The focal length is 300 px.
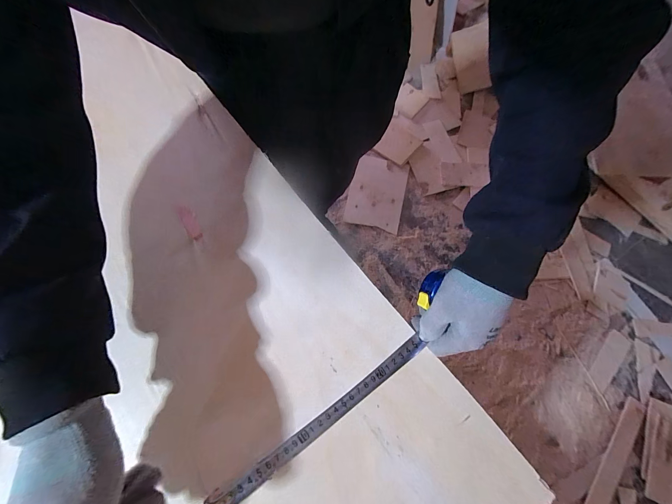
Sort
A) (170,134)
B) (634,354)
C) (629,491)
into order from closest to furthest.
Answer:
(170,134) < (629,491) < (634,354)

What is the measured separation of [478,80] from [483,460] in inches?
74.73

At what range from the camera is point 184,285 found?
35.5 cm

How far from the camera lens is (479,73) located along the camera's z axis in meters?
1.662

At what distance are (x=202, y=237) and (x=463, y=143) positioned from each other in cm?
155.3

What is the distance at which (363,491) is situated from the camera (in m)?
0.292

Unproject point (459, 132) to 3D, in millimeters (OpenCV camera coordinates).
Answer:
(647, -628, 1585)

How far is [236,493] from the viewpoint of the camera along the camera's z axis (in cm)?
27.9

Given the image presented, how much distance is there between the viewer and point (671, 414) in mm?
1114

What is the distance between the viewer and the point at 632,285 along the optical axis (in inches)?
56.16

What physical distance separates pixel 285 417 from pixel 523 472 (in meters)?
0.239

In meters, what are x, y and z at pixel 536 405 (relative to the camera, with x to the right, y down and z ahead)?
(0.755, 0.580, 1.140)

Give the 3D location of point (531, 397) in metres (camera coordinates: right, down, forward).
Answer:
(0.740, 0.551, 1.144)

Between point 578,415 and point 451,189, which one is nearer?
point 578,415

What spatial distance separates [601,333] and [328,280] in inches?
57.29

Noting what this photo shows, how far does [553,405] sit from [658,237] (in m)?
1.134

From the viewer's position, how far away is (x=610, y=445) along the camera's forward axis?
3.609ft

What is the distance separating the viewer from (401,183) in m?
1.435

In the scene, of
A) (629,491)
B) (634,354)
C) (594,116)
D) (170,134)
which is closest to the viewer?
(594,116)

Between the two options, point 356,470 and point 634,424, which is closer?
point 356,470

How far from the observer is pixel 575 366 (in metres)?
1.209

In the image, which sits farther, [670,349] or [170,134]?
[670,349]

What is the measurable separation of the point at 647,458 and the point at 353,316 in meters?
1.471
